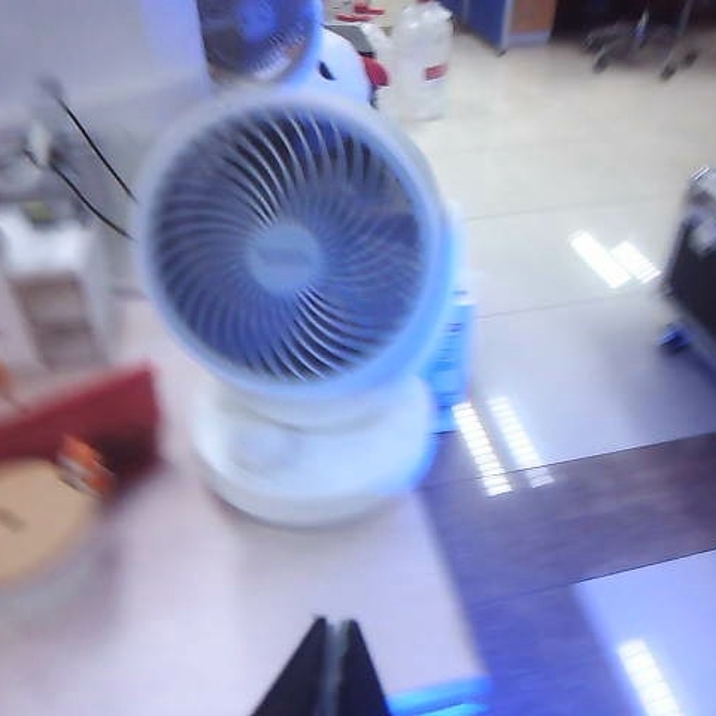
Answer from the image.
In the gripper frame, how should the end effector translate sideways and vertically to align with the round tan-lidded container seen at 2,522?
25.6 centimeters to the left and 23.1 centimeters down
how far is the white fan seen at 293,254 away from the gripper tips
34.0 centimeters
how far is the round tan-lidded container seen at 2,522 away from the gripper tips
43.9 centimeters
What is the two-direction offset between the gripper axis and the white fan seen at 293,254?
6.1 centimeters to the left and 6.5 centimeters down
